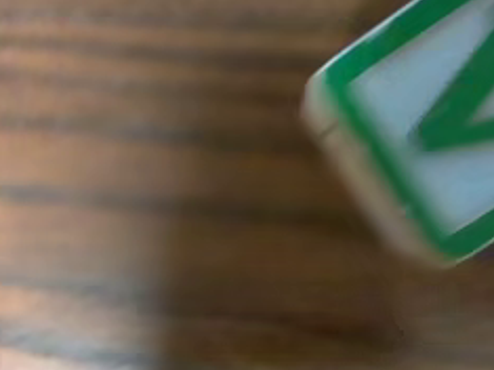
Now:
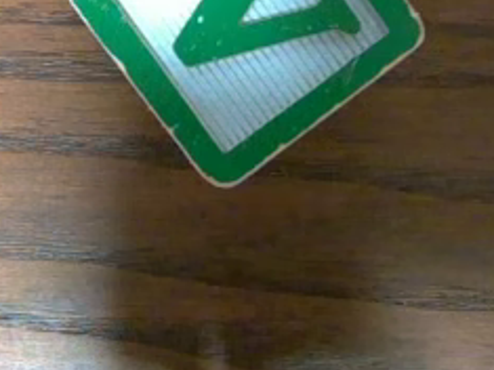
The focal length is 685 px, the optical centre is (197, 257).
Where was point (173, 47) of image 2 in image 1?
[409, 136]
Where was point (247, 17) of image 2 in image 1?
[479, 112]
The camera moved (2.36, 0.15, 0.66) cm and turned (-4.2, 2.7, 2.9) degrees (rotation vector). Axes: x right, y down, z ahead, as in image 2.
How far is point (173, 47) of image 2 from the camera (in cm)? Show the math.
Same point in image 1: (409, 136)
Lens distortion: small
With the camera's turn undone = (409, 136) rotated by (4.2, -2.7, -2.9) degrees = (370, 76)
Parallax in x = 370 - 173 = 197 px
Pixels from centre = 370 - 197 = 173 px
Depth = (focal length × move right - pixels from centre × move ahead) / parallax = (685 × 2.36 - 173 × 0.66) / 197 = (1616.6 - 114.18) / 197 = 1502.42 / 197 = 7.6 cm
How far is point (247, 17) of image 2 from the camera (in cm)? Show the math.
Same point in image 1: (479, 112)
Lens distortion: small
With the camera's turn undone = (479, 112) rotated by (4.2, -2.7, -2.9) degrees = (438, 48)
Parallax in x = 438 - 247 = 191 px
Pixels from centre = 438 - 197 = 241 px
Depth = (focal length × move right - pixels from centre × move ahead) / parallax = (685 × 2.36 - 241 × 0.66) / 191 = (1616.6 - 159.06) / 191 = 1457.54 / 191 = 7.6 cm
